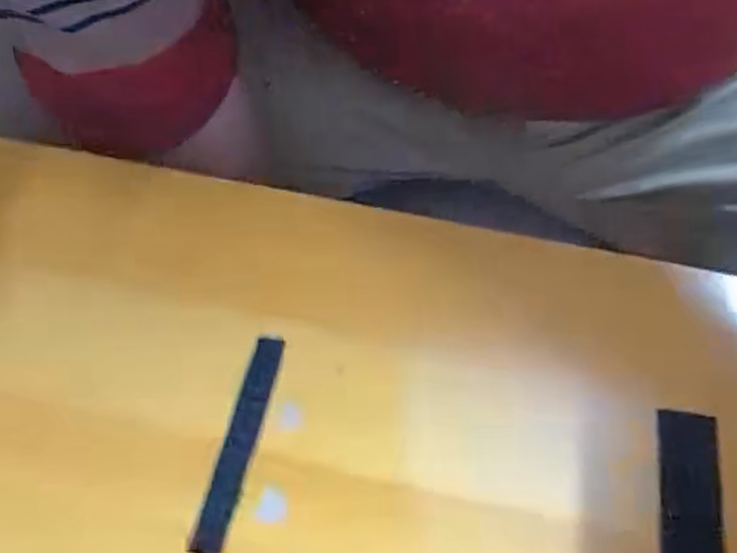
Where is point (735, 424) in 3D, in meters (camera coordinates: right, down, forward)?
(0.120, 0.048, 0.259)

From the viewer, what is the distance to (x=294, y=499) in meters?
0.250

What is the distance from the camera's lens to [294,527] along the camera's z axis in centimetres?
24.6

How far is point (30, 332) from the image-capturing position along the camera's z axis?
28.0 cm

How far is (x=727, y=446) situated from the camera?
0.845 feet

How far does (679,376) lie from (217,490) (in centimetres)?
16.0

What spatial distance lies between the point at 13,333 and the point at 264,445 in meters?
0.106

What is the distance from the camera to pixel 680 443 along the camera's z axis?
259 mm

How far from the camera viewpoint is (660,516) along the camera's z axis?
24.8 cm

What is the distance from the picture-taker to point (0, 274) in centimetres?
29.0

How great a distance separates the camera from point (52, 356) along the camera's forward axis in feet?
0.913

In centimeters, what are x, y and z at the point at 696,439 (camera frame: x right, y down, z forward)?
(10.8, 5.3, 26.0)

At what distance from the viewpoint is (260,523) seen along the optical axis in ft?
0.803

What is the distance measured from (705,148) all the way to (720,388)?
0.680ft

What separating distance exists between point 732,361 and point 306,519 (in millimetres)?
152

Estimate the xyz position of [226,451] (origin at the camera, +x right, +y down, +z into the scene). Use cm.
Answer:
(-4.7, 5.6, 25.4)
